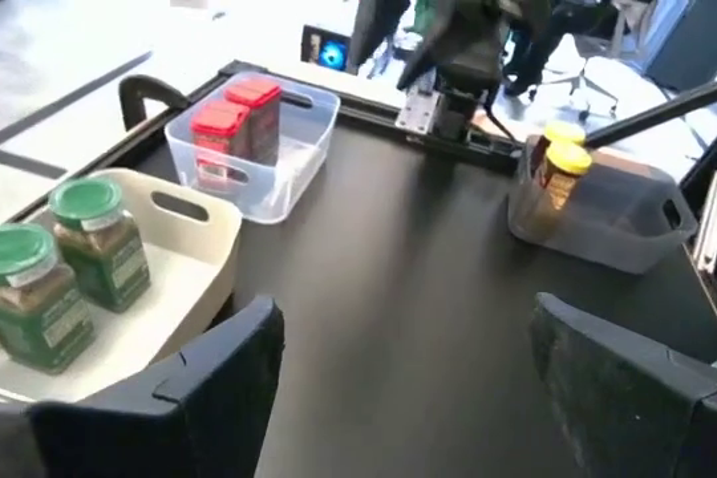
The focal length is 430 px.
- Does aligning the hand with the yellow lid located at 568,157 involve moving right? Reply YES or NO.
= YES.
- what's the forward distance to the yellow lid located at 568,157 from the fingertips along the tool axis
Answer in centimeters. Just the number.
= 39.1
